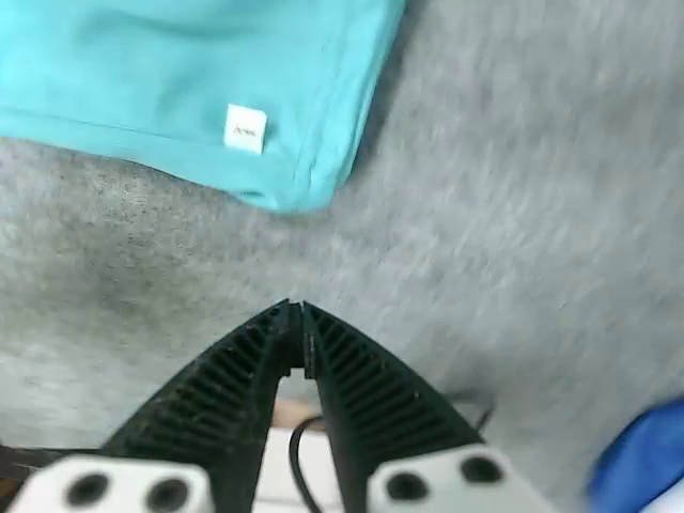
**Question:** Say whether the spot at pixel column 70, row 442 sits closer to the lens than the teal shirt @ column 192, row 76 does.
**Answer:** No.

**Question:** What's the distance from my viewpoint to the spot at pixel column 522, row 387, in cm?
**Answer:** 26

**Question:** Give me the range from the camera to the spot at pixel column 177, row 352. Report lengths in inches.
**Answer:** 10

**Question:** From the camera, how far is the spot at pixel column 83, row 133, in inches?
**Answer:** 8

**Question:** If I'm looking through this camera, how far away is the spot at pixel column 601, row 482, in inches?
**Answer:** 11

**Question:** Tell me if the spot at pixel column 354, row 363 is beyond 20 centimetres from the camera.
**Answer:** No.

